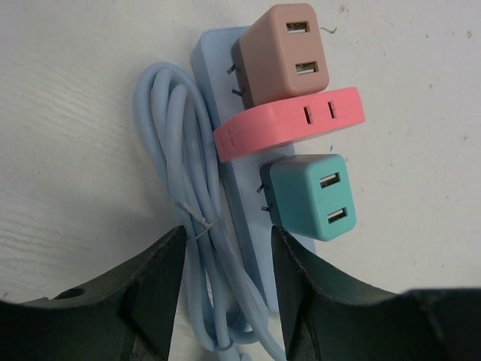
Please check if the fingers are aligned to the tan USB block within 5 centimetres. no
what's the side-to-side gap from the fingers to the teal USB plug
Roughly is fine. 4 centimetres to the right
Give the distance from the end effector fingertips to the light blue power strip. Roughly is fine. approximately 9 centimetres
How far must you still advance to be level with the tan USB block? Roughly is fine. approximately 4 centimetres
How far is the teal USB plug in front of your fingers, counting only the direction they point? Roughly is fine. approximately 1 centimetre
